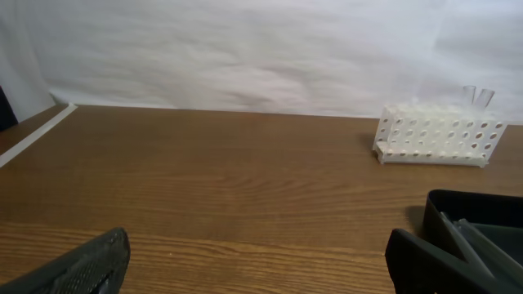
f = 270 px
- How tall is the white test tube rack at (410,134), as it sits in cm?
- 8.9 centimetres.
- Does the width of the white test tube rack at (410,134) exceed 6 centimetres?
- Yes.
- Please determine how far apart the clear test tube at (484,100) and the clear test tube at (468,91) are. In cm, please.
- 3.9 centimetres.
